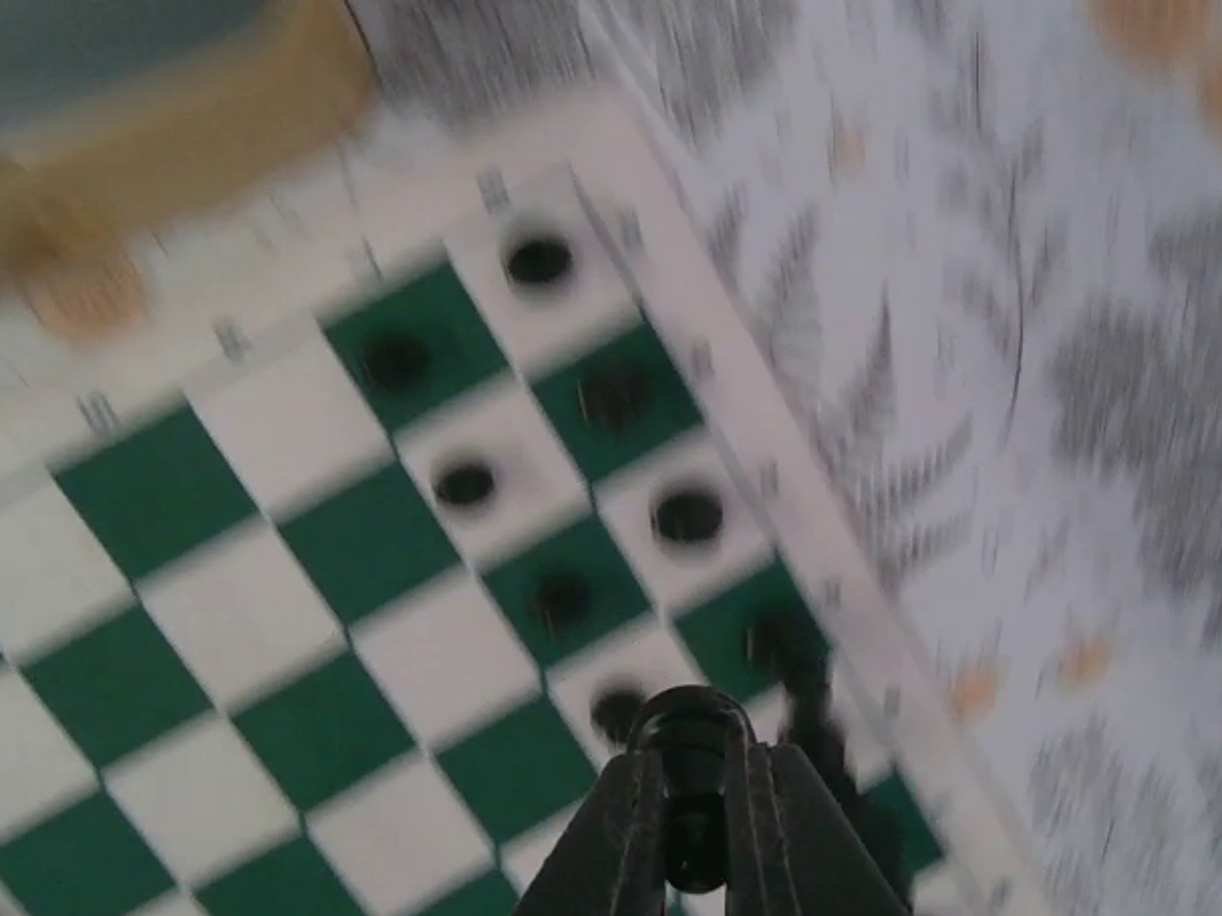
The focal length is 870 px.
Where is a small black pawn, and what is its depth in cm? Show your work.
Location: (395, 353)
Opposite edges: (361, 363), (427, 363)
Size in the image = 427 - 361 = 66 px
Physical size: about 1.6 cm
Depth = focal length * physical size / size in the image = 870 * 1.6 / 66 = 21.1 cm
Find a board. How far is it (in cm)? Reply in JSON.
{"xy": [252, 598], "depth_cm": 22.2}
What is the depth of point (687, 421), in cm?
23.0
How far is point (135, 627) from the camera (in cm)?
21.9
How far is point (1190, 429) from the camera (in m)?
0.249
